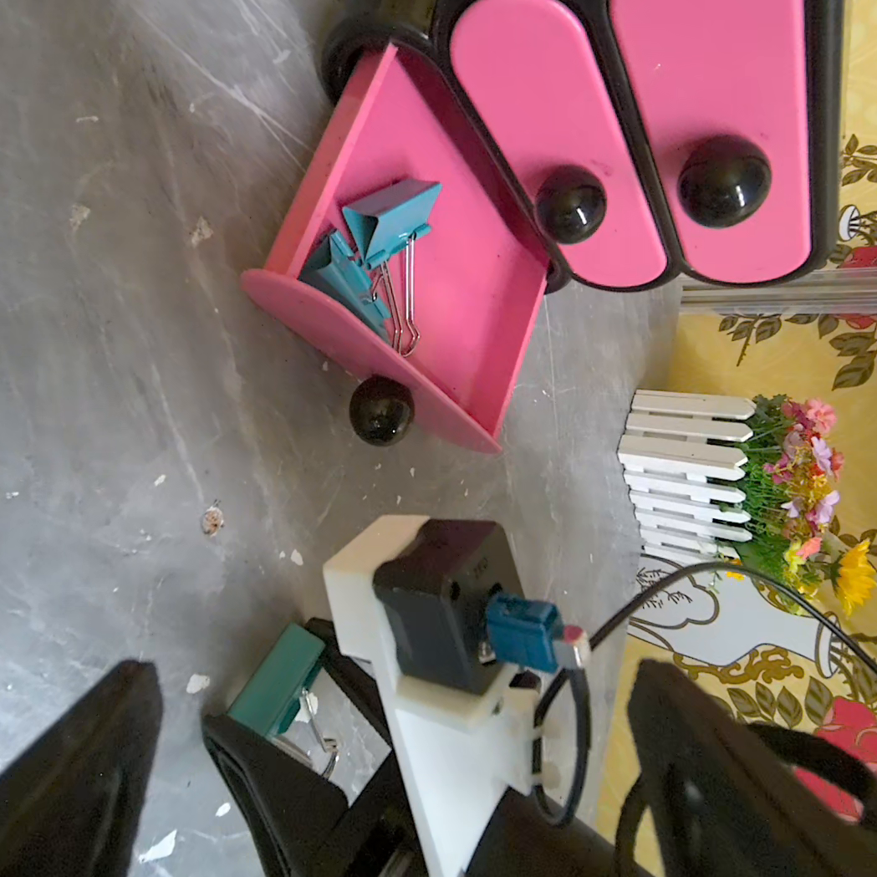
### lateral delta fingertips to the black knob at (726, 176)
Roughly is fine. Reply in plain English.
For the fingers to line up with the black knob at (726, 176), the hand should shift 12 centimeters right.

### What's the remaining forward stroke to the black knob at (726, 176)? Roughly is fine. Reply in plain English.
Looking down the gripper's axis, the fingertips are behind the black knob at (726, 176) by 15 centimeters.

